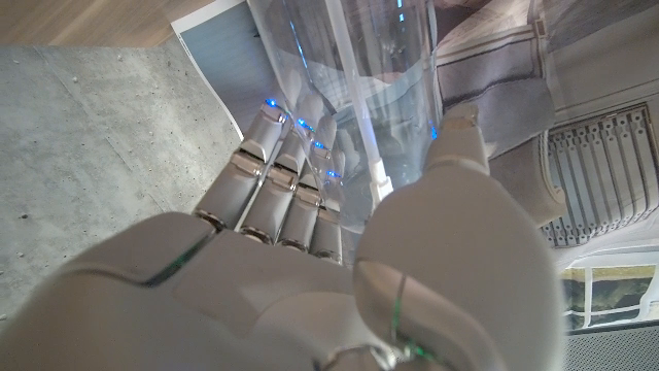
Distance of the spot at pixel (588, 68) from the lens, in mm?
That's 335 millimeters.
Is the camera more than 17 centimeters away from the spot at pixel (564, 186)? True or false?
True.
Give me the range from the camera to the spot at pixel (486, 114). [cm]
Approximately 39.7 centimeters.
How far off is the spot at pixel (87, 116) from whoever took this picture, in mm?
Around 308 millimeters.
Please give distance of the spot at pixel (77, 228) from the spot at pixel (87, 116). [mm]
I'd say 142 millimeters.
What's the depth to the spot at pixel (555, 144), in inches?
Looks like 14.6 inches.
